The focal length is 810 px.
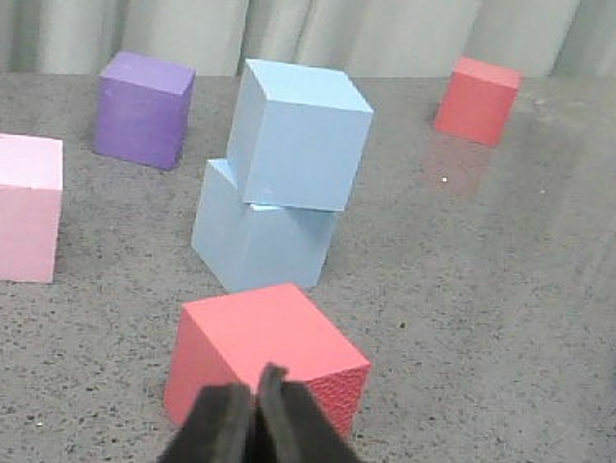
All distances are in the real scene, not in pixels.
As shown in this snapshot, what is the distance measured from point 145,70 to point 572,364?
349mm

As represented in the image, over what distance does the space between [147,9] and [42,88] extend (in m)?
0.143

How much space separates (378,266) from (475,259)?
83 mm

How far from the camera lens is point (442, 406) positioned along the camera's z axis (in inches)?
16.76

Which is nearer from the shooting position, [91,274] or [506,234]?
[91,274]

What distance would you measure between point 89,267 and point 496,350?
242 mm

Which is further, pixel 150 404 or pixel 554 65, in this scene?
pixel 554 65

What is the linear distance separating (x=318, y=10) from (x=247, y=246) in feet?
1.461

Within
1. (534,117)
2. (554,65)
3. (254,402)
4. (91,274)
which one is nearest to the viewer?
(254,402)

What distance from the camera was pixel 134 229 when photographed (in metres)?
0.503

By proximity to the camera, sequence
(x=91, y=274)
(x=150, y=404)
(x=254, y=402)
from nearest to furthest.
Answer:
1. (x=254, y=402)
2. (x=150, y=404)
3. (x=91, y=274)

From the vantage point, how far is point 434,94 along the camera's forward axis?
88.9 cm

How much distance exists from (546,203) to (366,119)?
1.031ft

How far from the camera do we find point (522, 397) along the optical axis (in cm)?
45.0

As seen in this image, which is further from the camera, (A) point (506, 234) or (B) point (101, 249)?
(A) point (506, 234)

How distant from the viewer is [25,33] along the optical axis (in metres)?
0.710

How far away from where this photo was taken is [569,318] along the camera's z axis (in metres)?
0.537

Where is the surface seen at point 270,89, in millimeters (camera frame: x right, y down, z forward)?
(-19, -73, 420)

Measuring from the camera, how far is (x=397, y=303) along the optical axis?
19.81 inches

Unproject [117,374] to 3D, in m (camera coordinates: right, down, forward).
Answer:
(-0.092, 0.069, 0.385)

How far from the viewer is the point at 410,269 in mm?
544

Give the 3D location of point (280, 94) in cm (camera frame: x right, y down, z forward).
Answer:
(-1.4, -7.1, 41.8)

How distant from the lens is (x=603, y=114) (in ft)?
3.174
